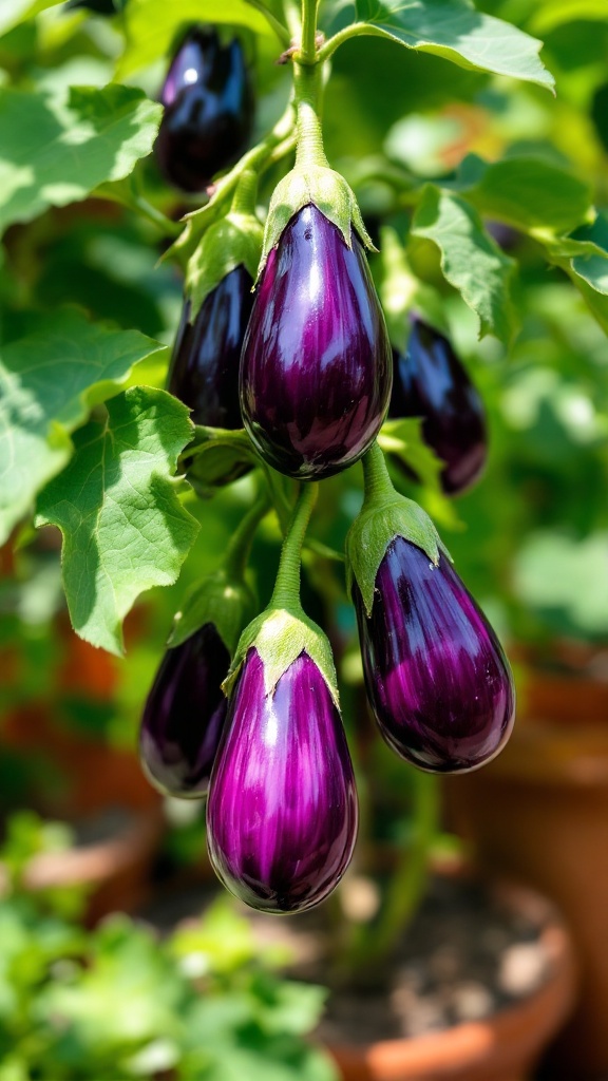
Estimate the physical length of the hanging eggplant cluster from the picture. Measure in inches.
14.3

Can you estimate how wide the large green leaf at 121,510 actually is? Measure in inches.
2.7

Is the purple eggplant at 314,353 small enough across to fit a 1 in opening? (Y/N)
N.

